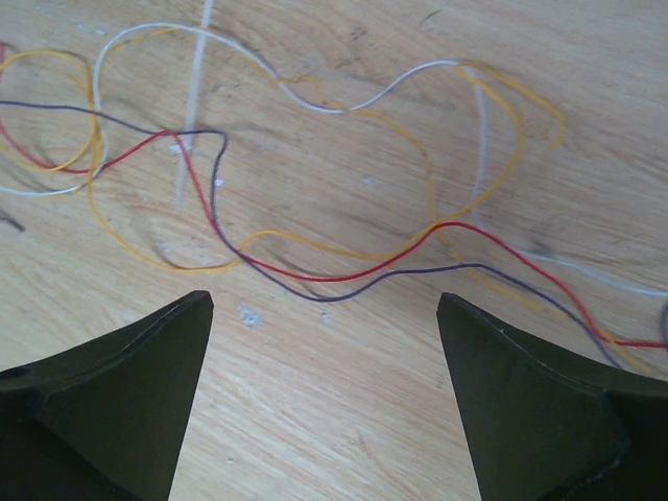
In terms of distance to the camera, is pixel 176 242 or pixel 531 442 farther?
pixel 176 242

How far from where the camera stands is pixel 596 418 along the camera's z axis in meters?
0.06

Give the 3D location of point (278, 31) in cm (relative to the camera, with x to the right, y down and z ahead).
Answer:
(-3.7, -13.9, 25.6)

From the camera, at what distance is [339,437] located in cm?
23.2

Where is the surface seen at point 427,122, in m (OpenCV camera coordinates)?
(0.053, -0.075, 0.236)

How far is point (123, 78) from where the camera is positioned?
0.27 metres

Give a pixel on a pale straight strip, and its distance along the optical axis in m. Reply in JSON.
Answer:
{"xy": [193, 94], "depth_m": 0.263}

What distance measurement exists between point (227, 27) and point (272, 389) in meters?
0.23

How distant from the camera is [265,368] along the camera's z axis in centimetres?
24.3

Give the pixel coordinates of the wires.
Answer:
(314, 276)

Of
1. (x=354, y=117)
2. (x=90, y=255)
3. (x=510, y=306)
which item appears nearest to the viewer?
(x=510, y=306)

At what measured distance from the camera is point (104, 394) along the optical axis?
0.08 m

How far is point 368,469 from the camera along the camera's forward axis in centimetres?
22.9

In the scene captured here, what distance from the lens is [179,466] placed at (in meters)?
0.25

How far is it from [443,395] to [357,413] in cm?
4.9

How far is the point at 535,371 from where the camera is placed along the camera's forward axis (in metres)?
0.08

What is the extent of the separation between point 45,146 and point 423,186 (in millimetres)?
256

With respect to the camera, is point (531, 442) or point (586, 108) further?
point (586, 108)

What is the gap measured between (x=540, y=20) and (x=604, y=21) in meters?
0.03
